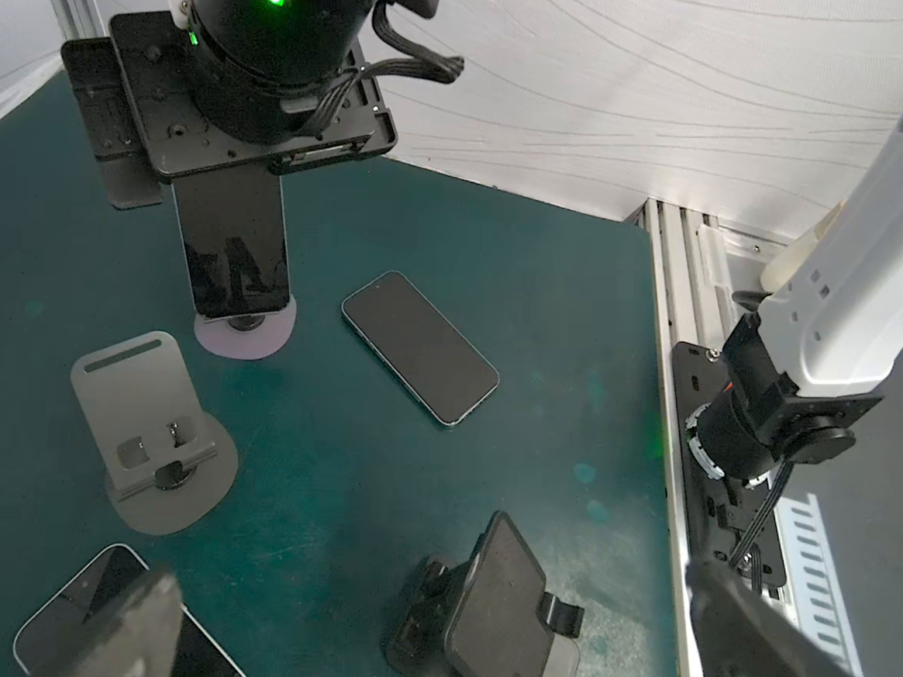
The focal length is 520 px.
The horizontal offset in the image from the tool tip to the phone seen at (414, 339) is 0.7 inches to the left.
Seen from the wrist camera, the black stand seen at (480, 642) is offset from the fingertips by 0.9 inches to the right.
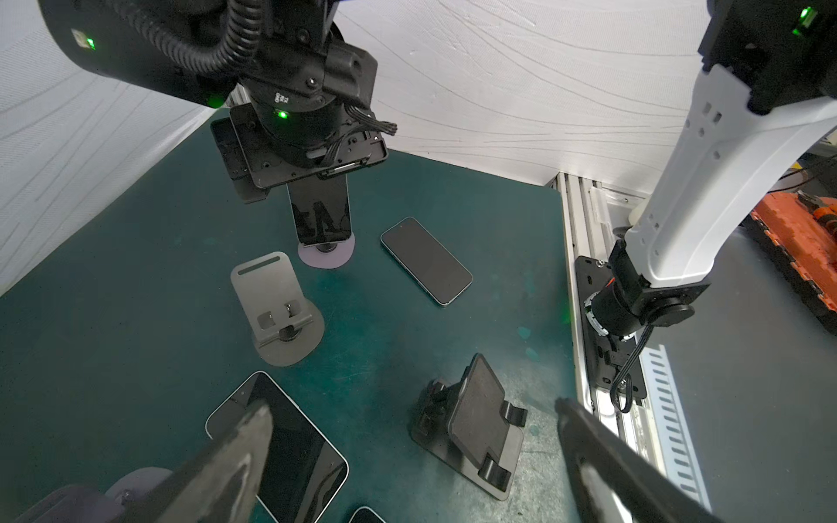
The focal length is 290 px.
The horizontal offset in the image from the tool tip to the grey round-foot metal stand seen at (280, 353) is 6.4 inches to the left.
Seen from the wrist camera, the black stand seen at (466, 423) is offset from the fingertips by 1.7 inches to the right.
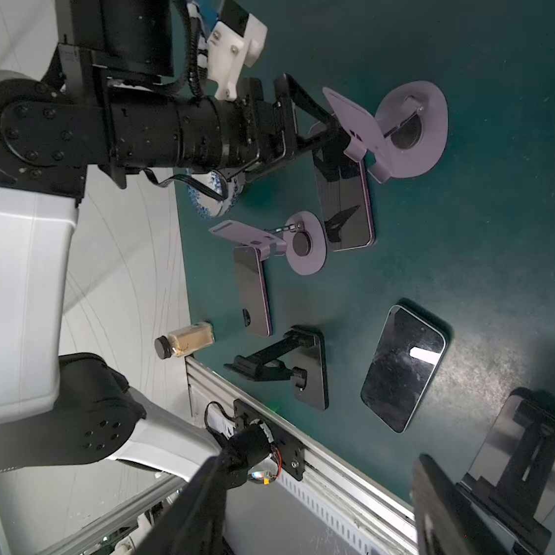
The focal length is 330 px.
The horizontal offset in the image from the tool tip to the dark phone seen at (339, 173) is 1.1 inches to the right.
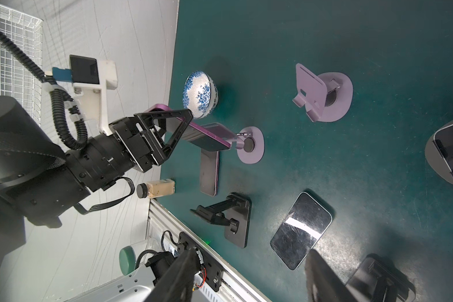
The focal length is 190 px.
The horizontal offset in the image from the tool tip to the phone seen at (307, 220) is 4.6 inches to the right.
